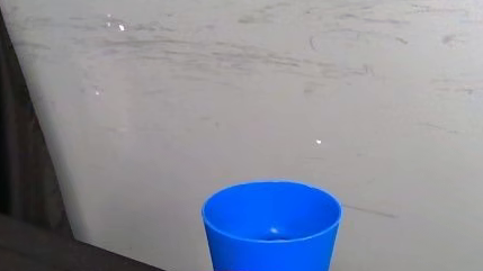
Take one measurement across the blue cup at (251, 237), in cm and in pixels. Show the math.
Real span ≈ 5.7 cm
Endpoints: (205, 227), (331, 256)
Span in pixels = √((331 − 205)² + (256 − 227)²) = 129 px
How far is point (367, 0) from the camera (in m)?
0.475
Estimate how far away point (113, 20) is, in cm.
68.7
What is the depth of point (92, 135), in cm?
84.4
